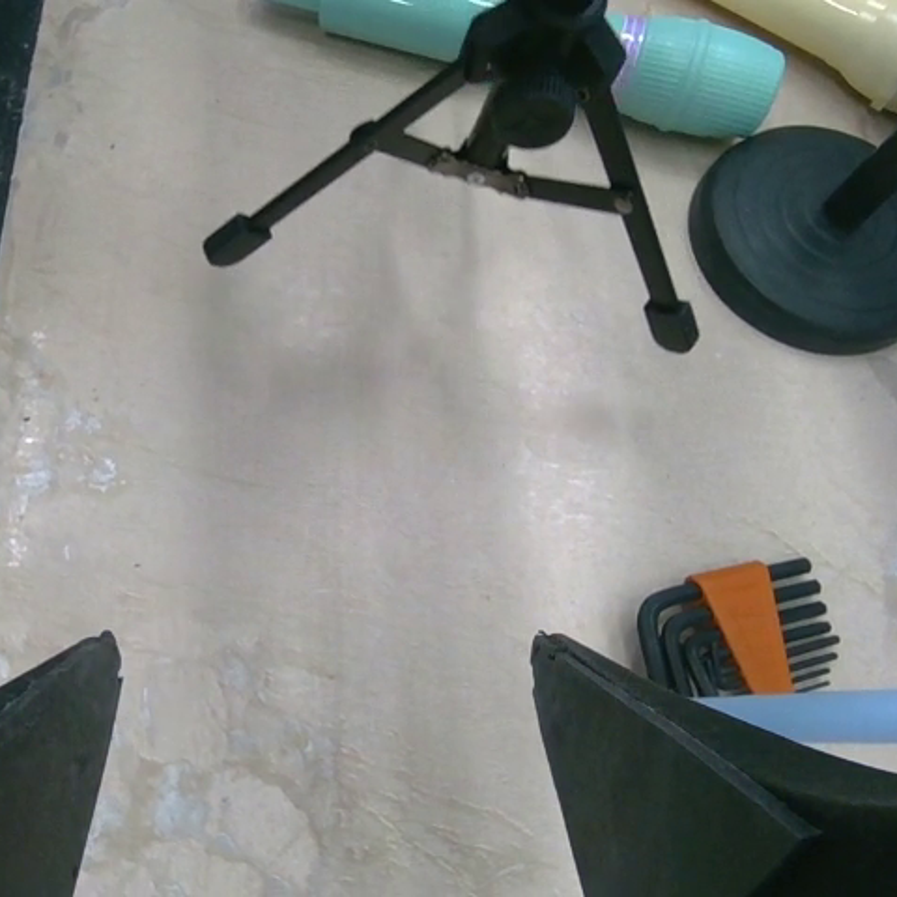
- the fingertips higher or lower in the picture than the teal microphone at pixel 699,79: lower
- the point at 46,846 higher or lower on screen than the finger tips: lower
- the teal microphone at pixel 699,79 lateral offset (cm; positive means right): 16
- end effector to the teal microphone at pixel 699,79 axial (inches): 11
